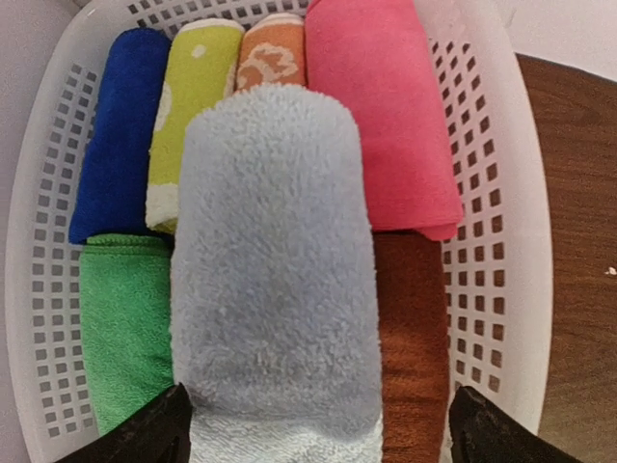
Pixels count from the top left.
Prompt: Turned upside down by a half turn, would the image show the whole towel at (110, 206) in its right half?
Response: yes

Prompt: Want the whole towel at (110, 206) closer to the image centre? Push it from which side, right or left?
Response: left

